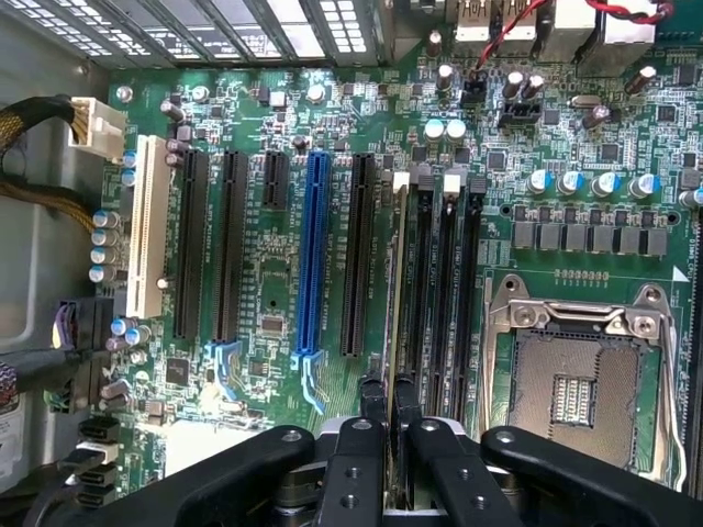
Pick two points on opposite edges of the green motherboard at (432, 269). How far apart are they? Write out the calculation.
True size ~ 23.6 cm
Endpoints: (164, 273), (694, 267)
Size in the image = sqrt((694 - 164)**2 + (273 - 267)**2) = 530 px
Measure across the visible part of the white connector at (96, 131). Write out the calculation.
True size ~ 2.5 cm
Endpoints: (95, 154), (99, 101)
Size in the image = sqrt((99 - 95)**2 + (154 - 101)**2) = 53 px
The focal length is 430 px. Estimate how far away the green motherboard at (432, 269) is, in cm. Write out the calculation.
Distance = focal length * true size / size in the image = 430 * 23.6 / 530 = 19.1 cm
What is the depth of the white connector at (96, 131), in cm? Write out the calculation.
Distance = focal length * true size / size in the image = 430 * 2.5 / 53 = 20.3 cm
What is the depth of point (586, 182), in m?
0.182
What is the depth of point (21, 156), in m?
0.177
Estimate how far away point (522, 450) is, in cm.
9.8
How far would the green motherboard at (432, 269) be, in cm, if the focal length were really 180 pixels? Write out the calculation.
Distance = focal length * true size / size in the image = 180 * 23.6 / 530 = 8.0 cm
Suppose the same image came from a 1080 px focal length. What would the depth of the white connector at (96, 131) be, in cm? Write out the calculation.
Distance = focal length * true size / size in the image = 1080 * 2.5 / 53 = 50.9 cm
